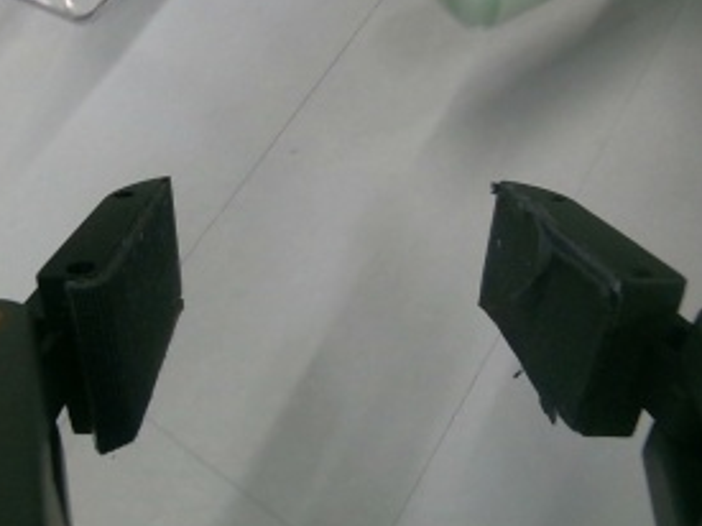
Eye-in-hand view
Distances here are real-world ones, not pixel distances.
distance the point at 616,356 to the point at 200,141 ... 0.152 m.
camera range to the point at 442,514 ... 0.138 m.
the point at 340,162 depth estimate ... 0.183 m.
extra camera distance the point at 307,435 compared to the point at 123,397 ... 0.068 m.
camera-nearest of the point at 616,356 and the point at 200,141 ... The point at 616,356.
camera range to the point at 386,310 ... 0.162 m.
